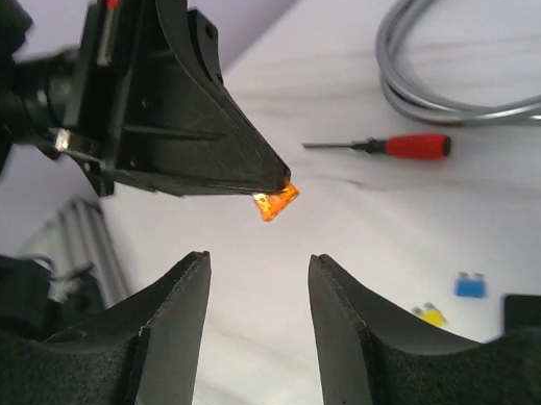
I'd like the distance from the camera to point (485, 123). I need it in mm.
Its depth is about 350 millimeters.
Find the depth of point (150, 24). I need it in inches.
It's roughly 7.9 inches from the lens.
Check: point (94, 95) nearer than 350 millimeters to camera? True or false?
true
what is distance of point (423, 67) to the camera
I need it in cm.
I'd say 44.6 centimeters.
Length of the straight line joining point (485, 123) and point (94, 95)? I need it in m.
I'd say 0.308 meters.
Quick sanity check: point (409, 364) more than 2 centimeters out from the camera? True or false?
true
